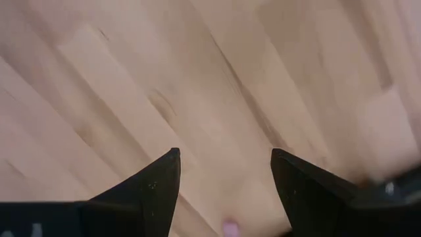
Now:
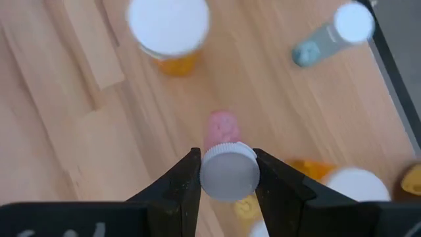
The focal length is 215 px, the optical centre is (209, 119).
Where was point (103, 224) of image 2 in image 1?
on the gripper
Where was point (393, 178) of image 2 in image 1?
out of view
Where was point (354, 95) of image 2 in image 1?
out of view
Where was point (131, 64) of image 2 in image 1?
out of view
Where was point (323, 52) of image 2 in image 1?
out of view
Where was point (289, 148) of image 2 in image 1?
out of view
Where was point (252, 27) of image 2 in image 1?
out of view
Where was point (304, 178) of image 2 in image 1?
on the gripper
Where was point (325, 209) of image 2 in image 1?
on the gripper
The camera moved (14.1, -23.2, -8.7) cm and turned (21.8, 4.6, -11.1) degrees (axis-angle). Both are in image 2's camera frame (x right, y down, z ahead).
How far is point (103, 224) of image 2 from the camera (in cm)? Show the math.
Match in image 1: it moves with the camera, so can't triangulate
Estimated depth ≈ 3.6 cm
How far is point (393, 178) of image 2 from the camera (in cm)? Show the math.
Match in image 1: out of view, so can't triangulate
Estimated depth ≈ 19.4 cm
